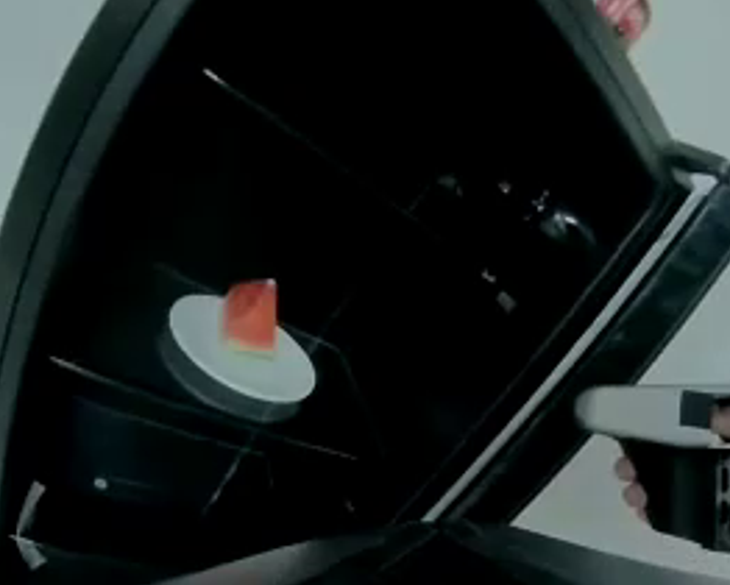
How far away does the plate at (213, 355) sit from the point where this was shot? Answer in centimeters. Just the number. 37.2
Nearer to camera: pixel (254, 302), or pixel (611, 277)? pixel (611, 277)
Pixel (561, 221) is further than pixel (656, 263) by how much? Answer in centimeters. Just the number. 5.6
